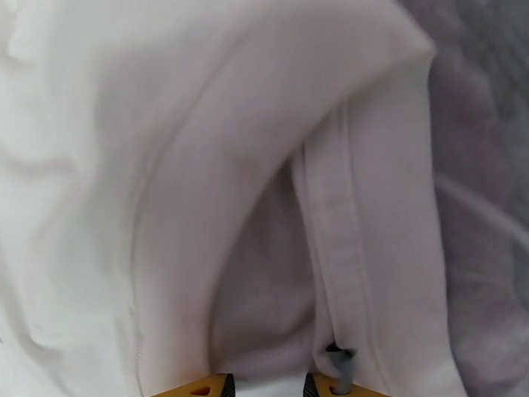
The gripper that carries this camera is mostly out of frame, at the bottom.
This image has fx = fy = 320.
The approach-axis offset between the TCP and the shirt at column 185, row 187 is 2.1 centimeters.
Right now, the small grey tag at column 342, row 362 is 2.3 centimeters from the gripper tips.
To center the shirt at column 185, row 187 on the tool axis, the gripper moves 2.5 centimeters to the left and 5.7 centimeters up.
